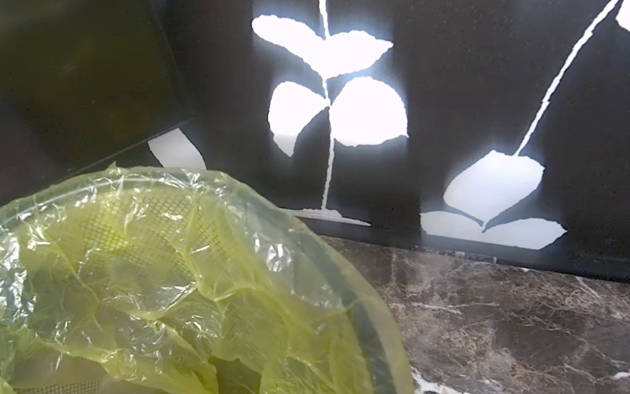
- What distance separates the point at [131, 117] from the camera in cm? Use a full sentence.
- The point at [131, 117] is at a depth of 30.4 centimetres.
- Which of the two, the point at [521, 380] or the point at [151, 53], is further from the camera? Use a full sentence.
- Measured from the camera, the farther of the point at [521, 380] and the point at [151, 53] is the point at [521, 380].
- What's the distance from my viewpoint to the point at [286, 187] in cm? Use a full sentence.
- The depth of the point at [286, 187] is 52.5 centimetres.
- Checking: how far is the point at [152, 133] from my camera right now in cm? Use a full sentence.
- The point at [152, 133] appears at a camera distance of 32.2 centimetres.
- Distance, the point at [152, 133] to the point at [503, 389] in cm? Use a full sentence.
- In the real scene, the point at [152, 133] and the point at [503, 389] are separated by 38.7 centimetres, point to point.
